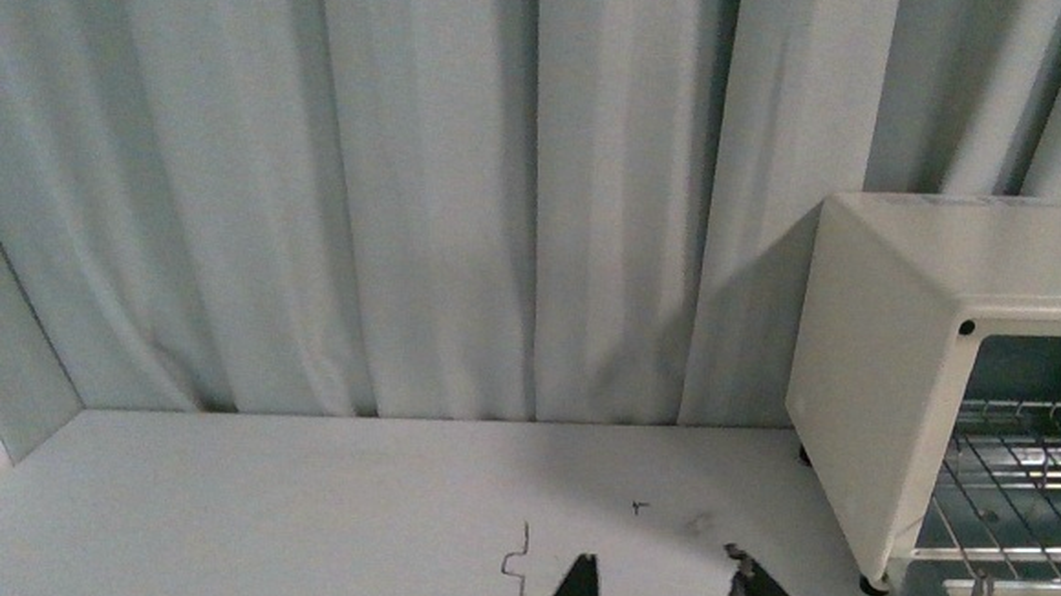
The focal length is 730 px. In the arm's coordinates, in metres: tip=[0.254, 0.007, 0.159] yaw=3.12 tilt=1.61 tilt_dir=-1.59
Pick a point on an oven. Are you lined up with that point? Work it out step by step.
Oven: at (917, 340)
Going straight down, the gripper lands: below the picture
Error right in the picture ≈ 0.159 m
Error up in the picture ≈ 0.252 m
Picture right, in the arm's axes = (cos(yaw), sin(yaw)) = (cos(3.12), sin(3.12)) = (-1.000, 0.022)
Picture up, in the arm's axes = (-sin(yaw), cos(yaw)) = (-0.022, -1.000)
Move = error right · picture right + error up · picture up = 0.159 · (-1.000, 0.022) + 0.252 · (-0.022, -1.000) = (-0.165, -0.249) m
Target = tip + move = (0.254, 0.007) + (-0.165, -0.249) = (0.089, -0.242) m
Distance to move = √((-0.165)² + (-0.249)²) = 0.299 m
Lined up (within 0.02 m)? 0.299 ≥ 0.02, so no
